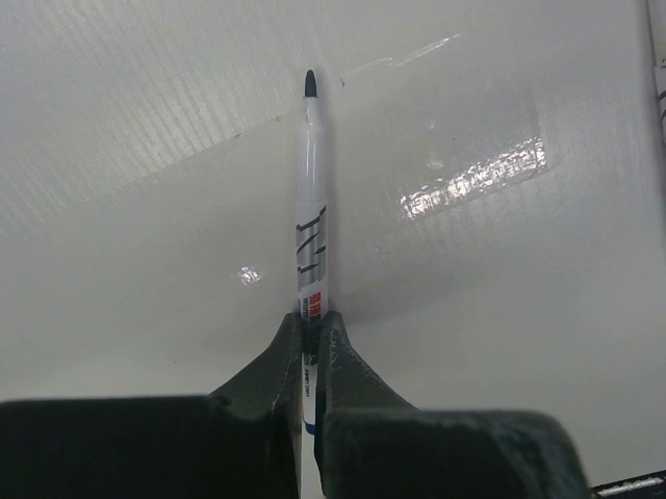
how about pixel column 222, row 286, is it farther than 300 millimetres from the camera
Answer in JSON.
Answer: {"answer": false}
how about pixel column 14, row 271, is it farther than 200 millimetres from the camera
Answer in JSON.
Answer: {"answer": false}
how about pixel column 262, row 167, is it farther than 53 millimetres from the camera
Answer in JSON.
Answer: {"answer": true}
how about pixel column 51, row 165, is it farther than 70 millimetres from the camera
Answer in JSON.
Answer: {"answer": true}
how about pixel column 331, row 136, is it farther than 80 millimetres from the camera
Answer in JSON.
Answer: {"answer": true}
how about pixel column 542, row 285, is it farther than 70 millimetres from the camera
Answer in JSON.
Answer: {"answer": true}
